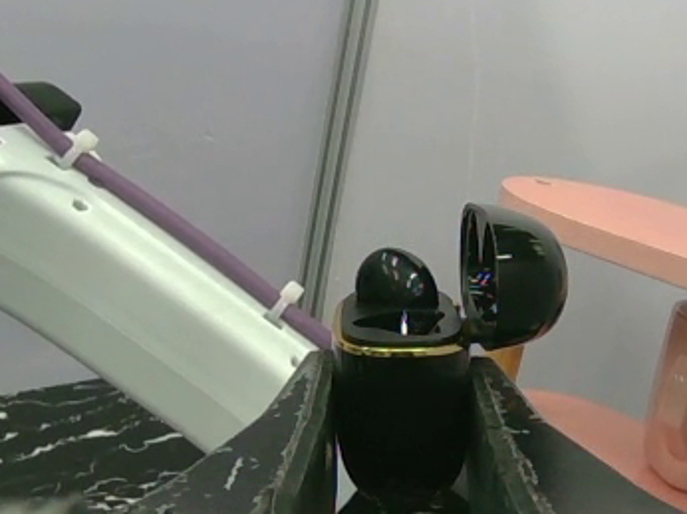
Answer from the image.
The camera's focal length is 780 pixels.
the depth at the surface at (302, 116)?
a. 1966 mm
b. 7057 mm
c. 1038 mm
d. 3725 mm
c
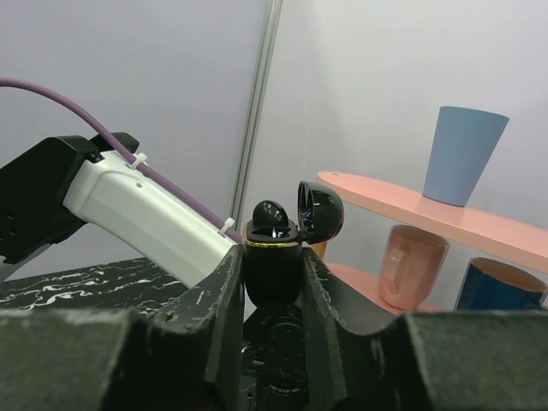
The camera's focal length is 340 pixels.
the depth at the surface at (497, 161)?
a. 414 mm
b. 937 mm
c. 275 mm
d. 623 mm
d
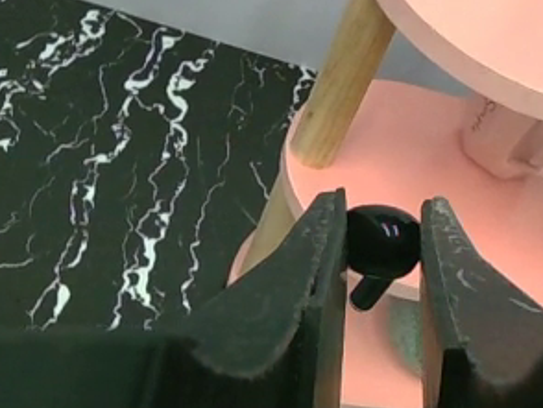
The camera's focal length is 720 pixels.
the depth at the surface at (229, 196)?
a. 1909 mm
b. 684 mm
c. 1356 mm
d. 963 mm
b
